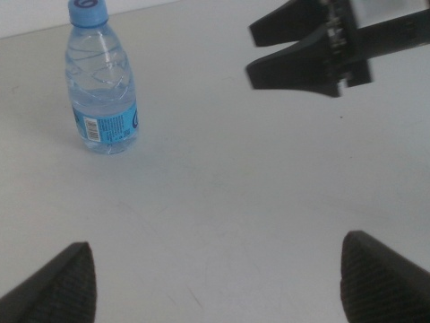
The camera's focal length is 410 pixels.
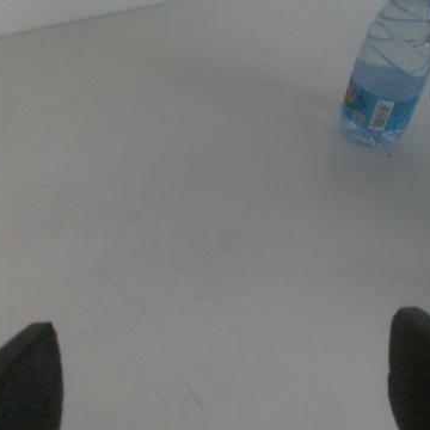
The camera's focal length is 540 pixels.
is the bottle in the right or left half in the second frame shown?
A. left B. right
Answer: B. right
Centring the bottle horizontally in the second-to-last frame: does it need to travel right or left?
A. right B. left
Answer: A. right
